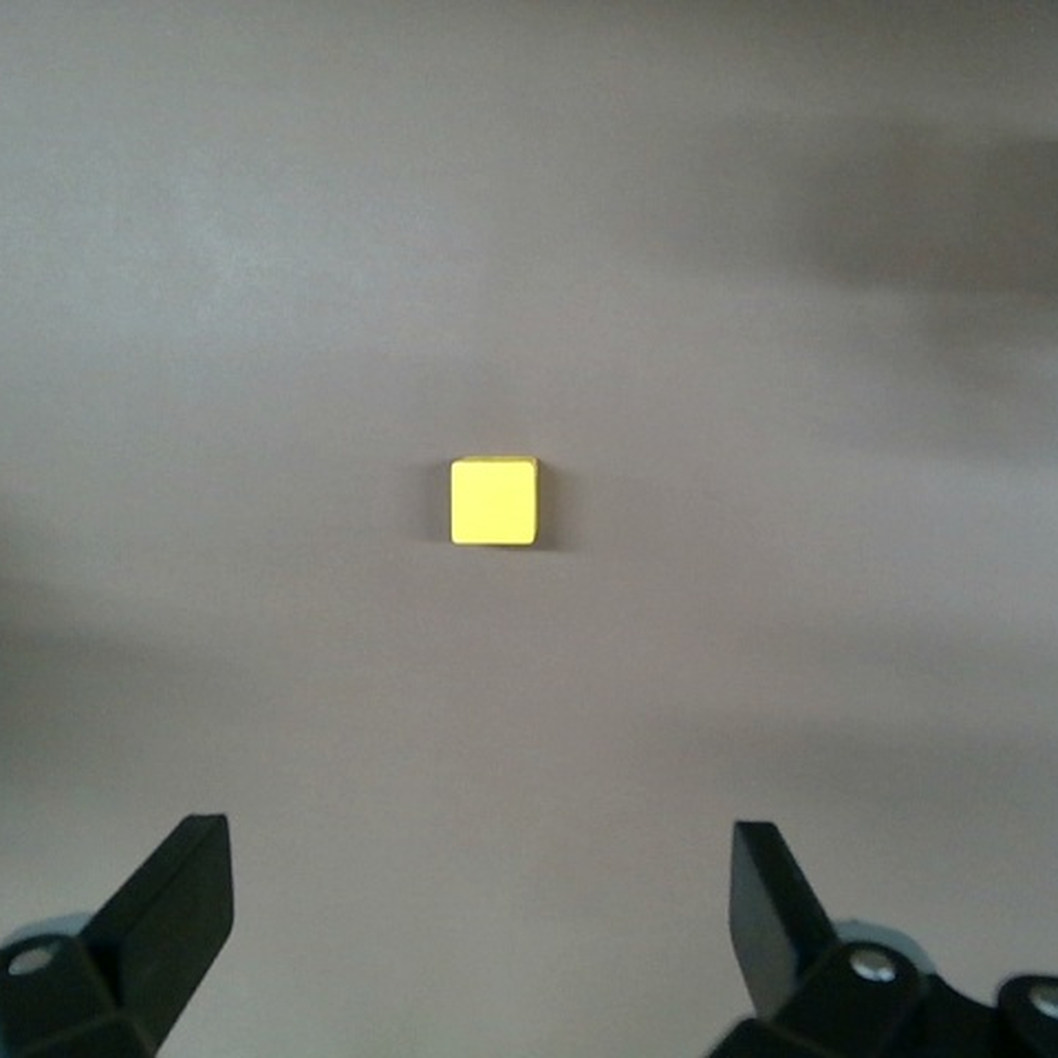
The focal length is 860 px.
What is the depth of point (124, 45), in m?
0.525
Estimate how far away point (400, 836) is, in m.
0.598
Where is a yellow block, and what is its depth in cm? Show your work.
Pixel: (492, 486)
Opposite edges: (494, 457), (494, 543)
Size in pixels = 543 - 457 = 86 px
Physical size ≈ 5.2 cm
Depth = focal length * physical size / size in pixels = 860 * 5.2 / 86 = 52.0 cm
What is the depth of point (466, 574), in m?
0.566
